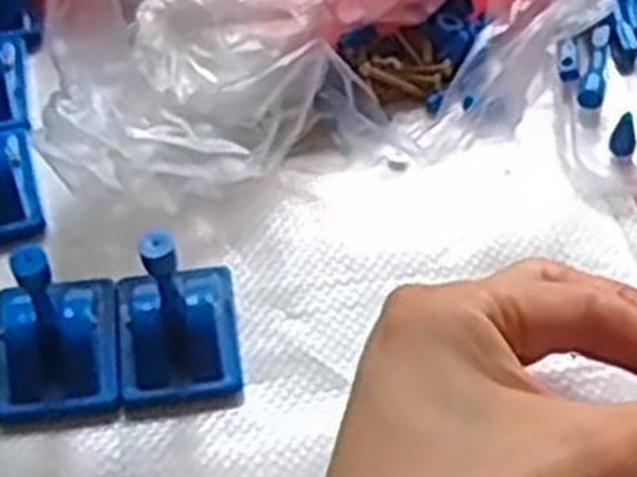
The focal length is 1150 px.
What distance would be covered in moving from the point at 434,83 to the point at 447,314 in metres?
0.157

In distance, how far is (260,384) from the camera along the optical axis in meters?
0.335

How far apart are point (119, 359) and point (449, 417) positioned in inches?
4.76

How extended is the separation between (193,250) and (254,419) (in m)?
0.074

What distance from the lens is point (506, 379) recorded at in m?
0.257

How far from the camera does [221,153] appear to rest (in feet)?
1.130

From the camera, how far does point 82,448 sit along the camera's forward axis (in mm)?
323

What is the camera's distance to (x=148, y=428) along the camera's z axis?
1.069 ft

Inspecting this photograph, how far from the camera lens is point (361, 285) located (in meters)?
0.356

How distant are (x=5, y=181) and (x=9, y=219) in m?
0.012

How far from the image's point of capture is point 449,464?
23.7cm

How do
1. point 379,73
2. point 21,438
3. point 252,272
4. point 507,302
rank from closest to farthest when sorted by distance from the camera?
point 507,302
point 21,438
point 252,272
point 379,73

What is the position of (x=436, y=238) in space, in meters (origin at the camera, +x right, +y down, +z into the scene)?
(0.038, 0.000, 0.368)

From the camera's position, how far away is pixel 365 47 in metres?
0.421

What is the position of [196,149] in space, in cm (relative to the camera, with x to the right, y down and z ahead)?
(-3.5, -2.6, 34.2)

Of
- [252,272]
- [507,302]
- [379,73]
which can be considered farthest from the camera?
[379,73]

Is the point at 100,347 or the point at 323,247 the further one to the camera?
the point at 323,247

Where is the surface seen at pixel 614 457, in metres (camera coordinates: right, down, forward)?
(0.062, 0.046, 0.236)

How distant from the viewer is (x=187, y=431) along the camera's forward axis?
0.325m

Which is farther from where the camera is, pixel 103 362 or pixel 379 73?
pixel 379 73
